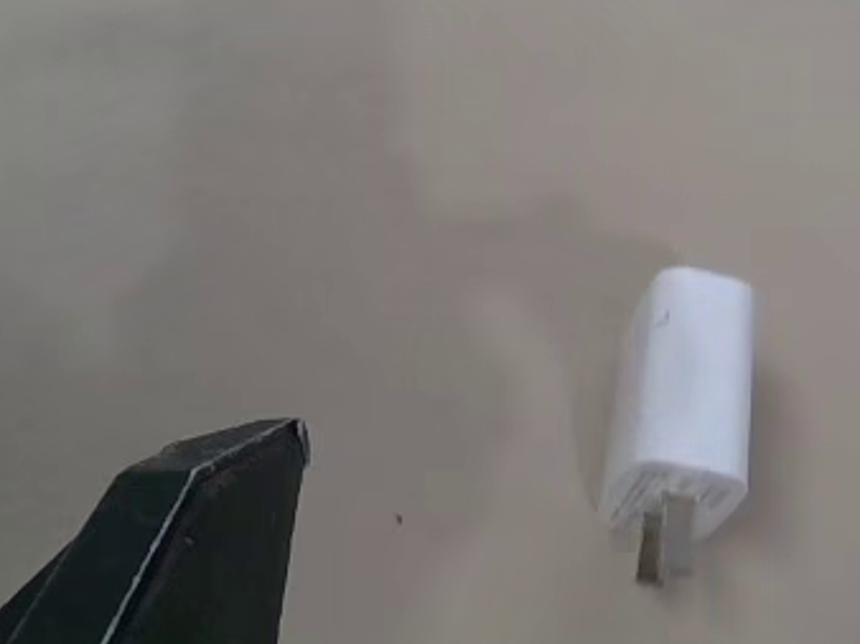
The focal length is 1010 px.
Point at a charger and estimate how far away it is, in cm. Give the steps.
Position in the image: (683, 395)
Edges: (658, 585), (709, 271)
Size in pixels = √((709 − 658)² + (585 − 271)²) = 318 px
Actual size ≈ 7.1 cm
Depth = focal length × actual size ÷ size in pixels = 1010 × 7.1 ÷ 318 = 22.6 cm
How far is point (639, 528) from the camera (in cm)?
22.2
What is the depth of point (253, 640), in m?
0.09
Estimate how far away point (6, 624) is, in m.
0.06
